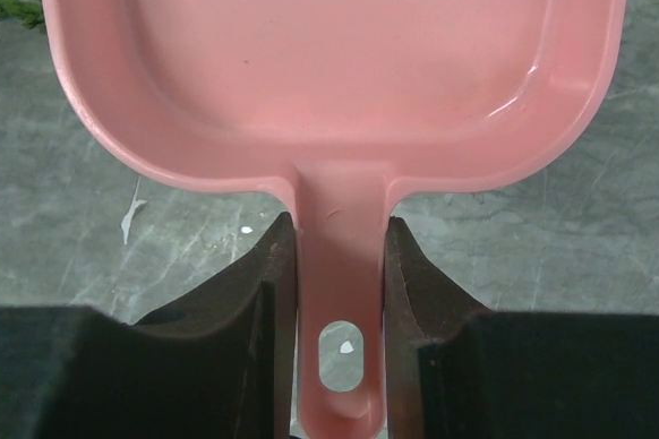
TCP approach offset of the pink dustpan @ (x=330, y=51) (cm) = 3
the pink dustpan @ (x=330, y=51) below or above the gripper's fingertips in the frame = above
